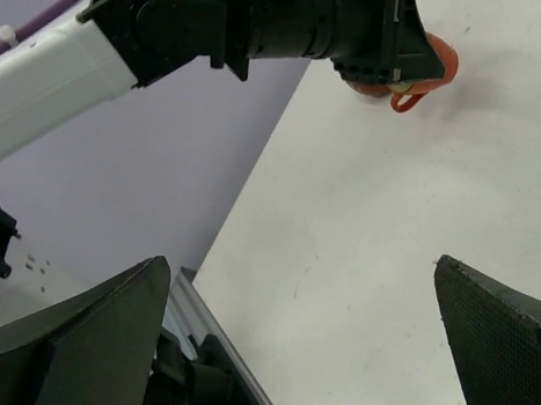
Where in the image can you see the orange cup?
[451,61]

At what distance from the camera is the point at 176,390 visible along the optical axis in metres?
0.525

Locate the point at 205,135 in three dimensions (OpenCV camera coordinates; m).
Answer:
(-0.109, -0.113, 0.786)

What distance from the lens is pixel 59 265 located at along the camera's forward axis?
74.8 cm

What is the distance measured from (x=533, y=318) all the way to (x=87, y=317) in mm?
93

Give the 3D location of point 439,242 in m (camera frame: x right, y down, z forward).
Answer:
(0.164, 0.039, 0.432)

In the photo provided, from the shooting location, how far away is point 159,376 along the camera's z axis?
1.666 ft

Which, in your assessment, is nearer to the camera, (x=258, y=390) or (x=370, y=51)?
(x=370, y=51)

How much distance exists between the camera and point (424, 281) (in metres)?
0.428

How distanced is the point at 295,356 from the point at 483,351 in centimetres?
44.6

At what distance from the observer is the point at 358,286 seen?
0.494 metres

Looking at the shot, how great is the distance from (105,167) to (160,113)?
11.9 centimetres

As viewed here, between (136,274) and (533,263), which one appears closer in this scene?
(136,274)

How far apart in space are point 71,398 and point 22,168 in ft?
2.234

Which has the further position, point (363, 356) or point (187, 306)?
point (187, 306)

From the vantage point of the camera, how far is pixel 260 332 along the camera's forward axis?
600 millimetres

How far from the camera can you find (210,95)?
0.769 meters

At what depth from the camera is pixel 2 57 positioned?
29.4 centimetres
